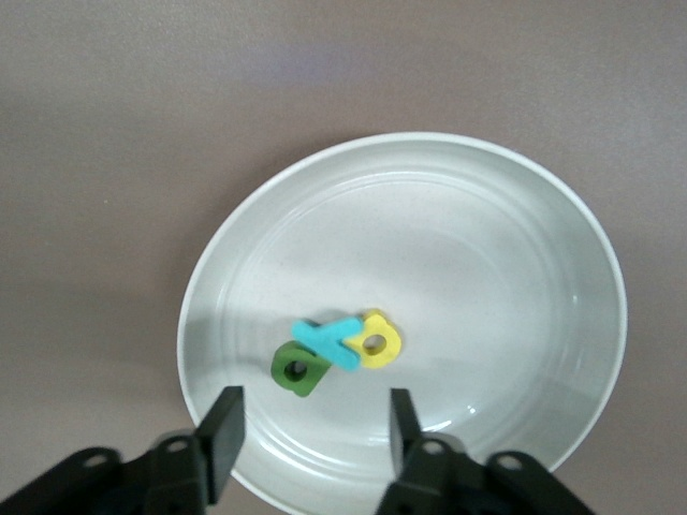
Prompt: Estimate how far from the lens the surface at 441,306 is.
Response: The surface at 441,306 appears at a camera distance of 19.9 centimetres.

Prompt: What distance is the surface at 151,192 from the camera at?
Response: The distance between the lens and the surface at 151,192 is 18.0 centimetres.

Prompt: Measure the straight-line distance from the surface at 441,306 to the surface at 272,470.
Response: Taking depth into account, the surface at 441,306 and the surface at 272,470 are 11.8 centimetres apart.

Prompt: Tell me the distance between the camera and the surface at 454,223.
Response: From the viewpoint of this photo, the surface at 454,223 is 18.5 centimetres away.

